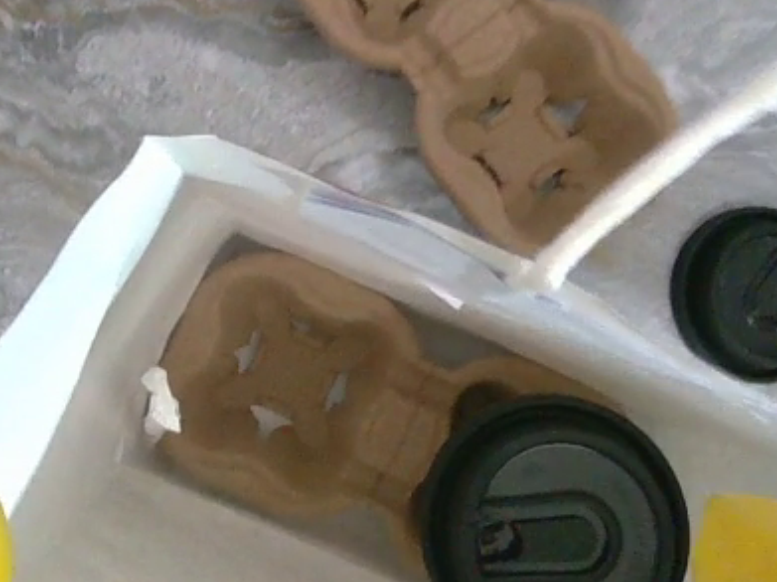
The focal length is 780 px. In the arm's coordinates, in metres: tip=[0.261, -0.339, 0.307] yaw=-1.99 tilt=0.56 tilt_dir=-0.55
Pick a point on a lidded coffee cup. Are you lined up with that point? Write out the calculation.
Lidded coffee cup: at (553, 529)
Where the gripper would land: (303, 380)
Error right in the image ≈ 0.078 m
Error up in the image ≈ -0.039 m
Image right, in the arm's axes = (cos(yaw), sin(yaw)) = (cos(-1.99), sin(-1.99)) = (-0.407, -0.913)
Image up, in the arm's axes = (-sin(yaw), cos(yaw)) = (0.913, -0.407)
Move = error right × image right + error up × image up = 0.078 × (-0.407, -0.913) + (-0.039) × (0.913, -0.407) = (-0.067, -0.055) m
Target = tip + move = (0.261, -0.339) + (-0.067, -0.055) = (0.194, -0.394) m
Length of the move = √((-0.067)² + (-0.055)²) = 0.087 m
Lined up (within 0.02 m)? 0.087 ≥ 0.02, so no
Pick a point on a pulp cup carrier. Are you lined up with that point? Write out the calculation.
Pulp cup carrier: at (293, 390)
Where the gripper would land: (303, 380)
Error right in the image ≈ -0.005 m
Error up in the image ≈ -0.004 m
Image right, in the arm's axes = (cos(yaw), sin(yaw)) = (cos(-1.99), sin(-1.99)) = (-0.407, -0.913)
Image up, in the arm's axes = (-sin(yaw), cos(yaw)) = (0.913, -0.407)
Move = error right × image right + error up × image up = -0.005 × (-0.407, -0.913) + (-0.004) × (0.913, -0.407) = (-0.002, 0.006) m
Target = tip + move = (0.261, -0.339) + (-0.002, 0.006) = (0.259, -0.333) m
Length of the move = √((-0.002)² + 0.006²) = 0.006 m
Lined up (within 0.02 m)? 0.006 < 0.02, so yes
